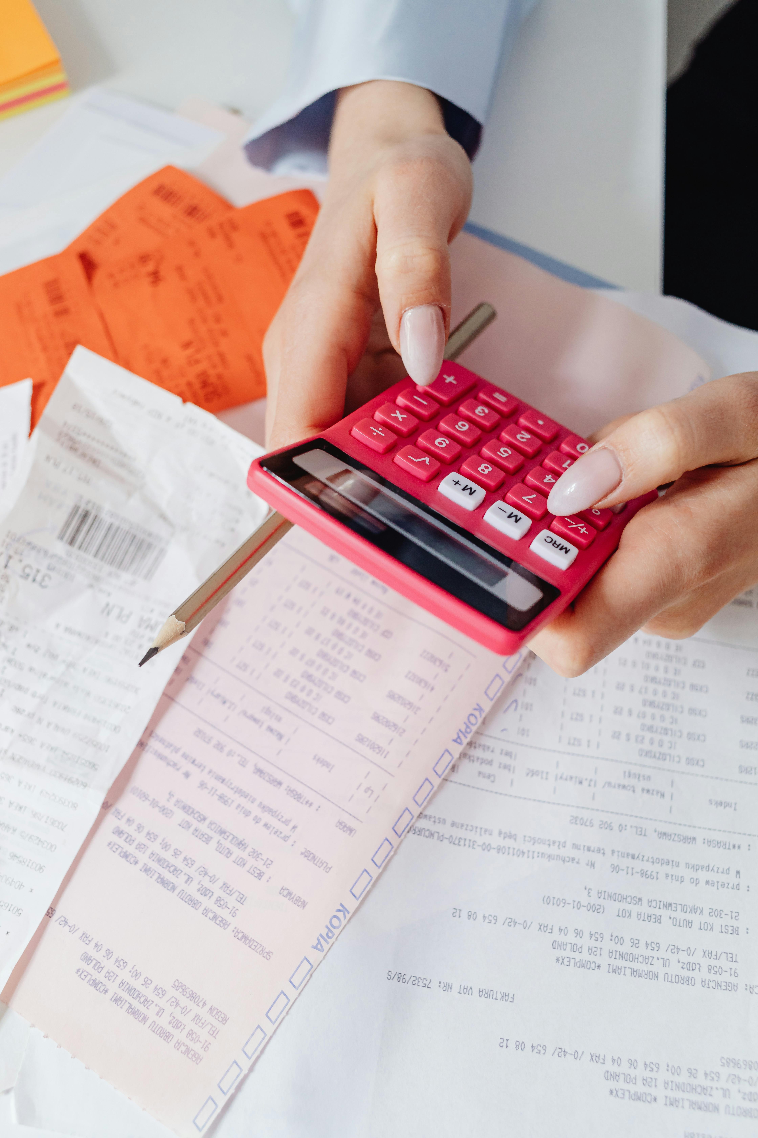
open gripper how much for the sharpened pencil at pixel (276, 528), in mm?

7 millimeters

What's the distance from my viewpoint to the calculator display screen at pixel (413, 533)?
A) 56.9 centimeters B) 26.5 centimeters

B

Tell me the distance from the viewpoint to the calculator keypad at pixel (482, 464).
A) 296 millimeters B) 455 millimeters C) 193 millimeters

A

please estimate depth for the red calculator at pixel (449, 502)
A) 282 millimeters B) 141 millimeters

A

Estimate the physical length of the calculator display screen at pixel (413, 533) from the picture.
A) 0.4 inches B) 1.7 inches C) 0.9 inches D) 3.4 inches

D

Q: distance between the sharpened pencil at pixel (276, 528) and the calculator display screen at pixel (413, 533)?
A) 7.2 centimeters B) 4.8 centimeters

B

